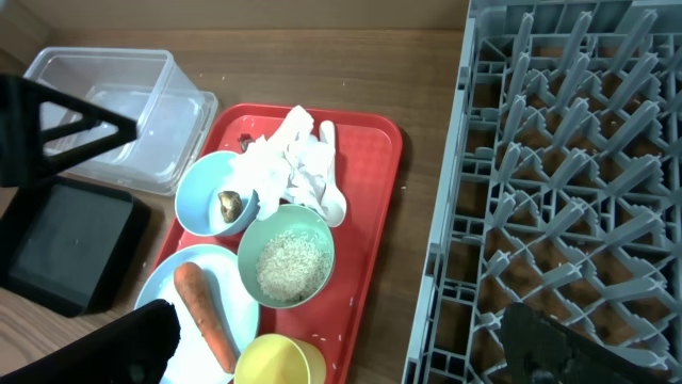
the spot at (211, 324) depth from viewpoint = 41.3 centimeters
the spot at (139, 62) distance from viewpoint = 54.3 centimeters
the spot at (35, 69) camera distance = 59.3 centimeters
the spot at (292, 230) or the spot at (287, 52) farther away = the spot at (287, 52)
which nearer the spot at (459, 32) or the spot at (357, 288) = the spot at (357, 288)
